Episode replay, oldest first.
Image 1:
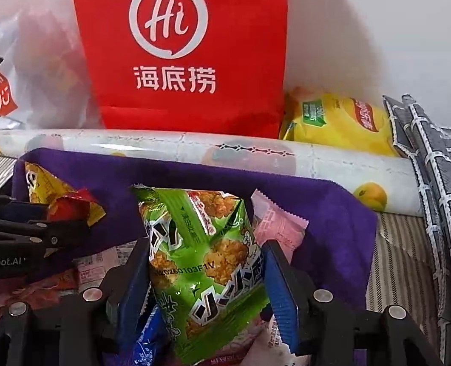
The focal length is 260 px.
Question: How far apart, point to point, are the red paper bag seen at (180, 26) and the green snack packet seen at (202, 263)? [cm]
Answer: 21.0 cm.

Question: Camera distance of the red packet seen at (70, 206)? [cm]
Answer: 16.5 cm.

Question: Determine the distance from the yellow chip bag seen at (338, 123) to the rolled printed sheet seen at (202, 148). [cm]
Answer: 15.5 cm.

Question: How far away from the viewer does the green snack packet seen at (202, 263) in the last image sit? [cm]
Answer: 10.0 cm.

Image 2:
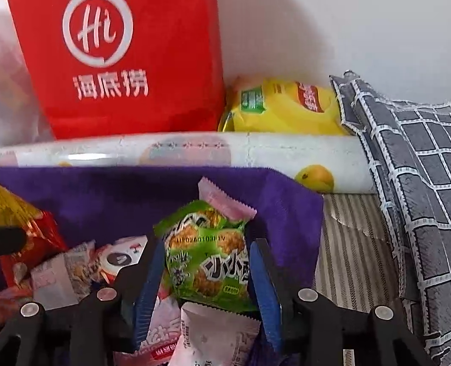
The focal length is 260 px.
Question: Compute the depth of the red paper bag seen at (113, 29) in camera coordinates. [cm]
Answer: 19.7 cm.

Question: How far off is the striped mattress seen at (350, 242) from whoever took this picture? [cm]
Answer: 20.5 cm.

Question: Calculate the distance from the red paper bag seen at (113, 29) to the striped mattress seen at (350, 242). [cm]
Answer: 28.7 cm.

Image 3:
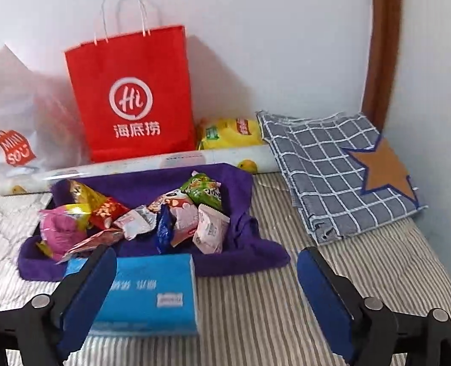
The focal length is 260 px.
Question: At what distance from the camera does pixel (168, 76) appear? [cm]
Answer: 42.4 cm.

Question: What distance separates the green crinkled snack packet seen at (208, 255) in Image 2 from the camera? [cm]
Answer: 13.5 cm.

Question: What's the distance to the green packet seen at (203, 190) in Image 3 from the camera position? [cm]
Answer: 37.1 cm.

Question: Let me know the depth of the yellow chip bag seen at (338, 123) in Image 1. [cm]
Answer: 26.9 cm.

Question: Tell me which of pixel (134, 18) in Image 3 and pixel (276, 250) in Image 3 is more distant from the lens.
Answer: Pixel (134, 18) in Image 3.

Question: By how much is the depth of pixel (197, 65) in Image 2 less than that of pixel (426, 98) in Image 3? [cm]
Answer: 19.6 cm.

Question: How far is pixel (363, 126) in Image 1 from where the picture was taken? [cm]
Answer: 27.2 cm.

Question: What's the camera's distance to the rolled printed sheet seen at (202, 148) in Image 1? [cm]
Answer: 23.6 cm.

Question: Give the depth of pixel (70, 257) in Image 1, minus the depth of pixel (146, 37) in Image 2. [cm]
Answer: -3.4 cm.

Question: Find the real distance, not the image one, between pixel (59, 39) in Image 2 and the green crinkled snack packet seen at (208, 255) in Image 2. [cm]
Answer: 25.8 cm.

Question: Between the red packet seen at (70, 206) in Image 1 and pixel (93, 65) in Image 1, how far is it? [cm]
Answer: 18.6 cm.

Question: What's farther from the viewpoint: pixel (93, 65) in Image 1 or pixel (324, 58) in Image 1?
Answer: Pixel (324, 58) in Image 1.

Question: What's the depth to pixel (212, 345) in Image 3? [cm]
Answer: 24.6 cm.

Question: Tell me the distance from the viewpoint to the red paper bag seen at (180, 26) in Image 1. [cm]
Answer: 20.9 cm.

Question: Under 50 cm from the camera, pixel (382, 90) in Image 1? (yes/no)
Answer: Yes.

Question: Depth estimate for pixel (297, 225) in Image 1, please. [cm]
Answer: 19.2 cm.

